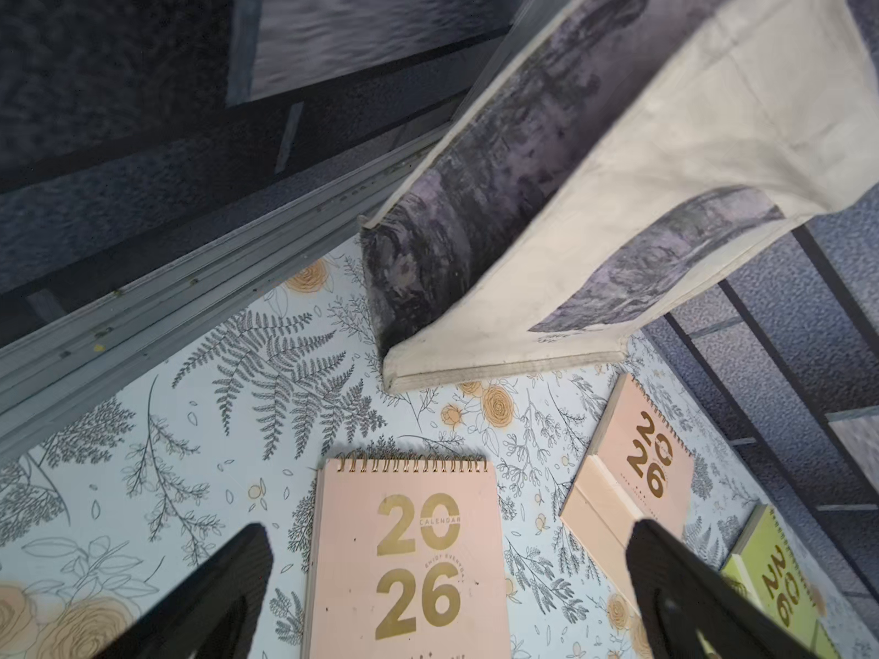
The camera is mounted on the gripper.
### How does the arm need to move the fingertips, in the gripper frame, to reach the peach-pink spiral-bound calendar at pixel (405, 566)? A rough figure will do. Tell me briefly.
3 centimetres left, 18 centimetres down and 10 centimetres forward.

